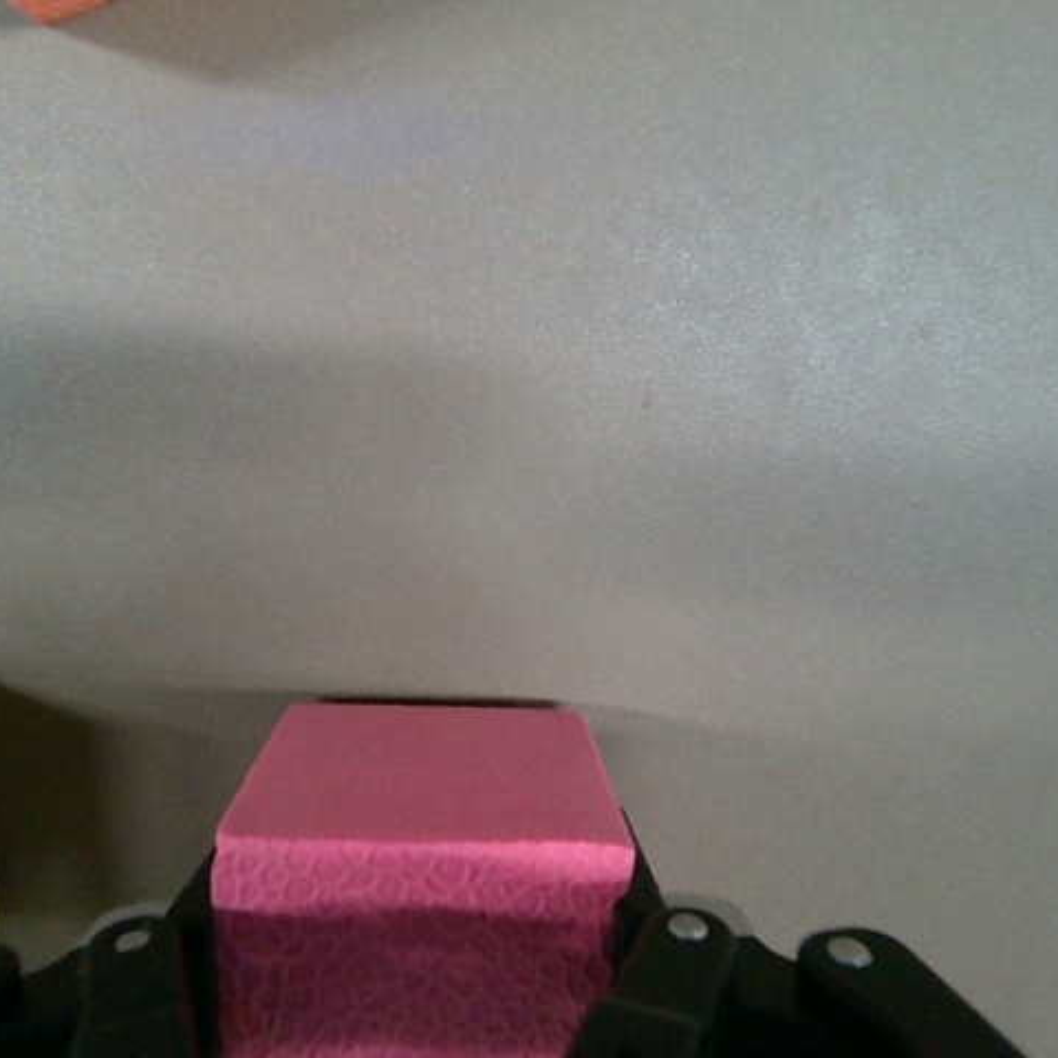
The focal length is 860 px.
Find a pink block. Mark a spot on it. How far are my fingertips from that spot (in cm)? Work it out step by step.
Where the fingertips would meet: pixel (431, 843), depth ≈ 16.4 cm
Pink block: pixel (426, 860), depth ≈ 11.9 cm
Forward = object depth - fingertip depth = 11.9 - 16.4 = -4.5 cm
Right of the fingertips ≈ 0.2 cm
Down from the fingertips ≈ -1.4 cm
Straight-line distance = sqrt(forward^2 + right^2 + down^2) = sqrt((-4.5)^2 + 0.2^2 + (-1.4)^2) = 4.7 cm
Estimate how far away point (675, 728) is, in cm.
18.8
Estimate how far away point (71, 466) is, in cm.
17.1
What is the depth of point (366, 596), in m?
0.18
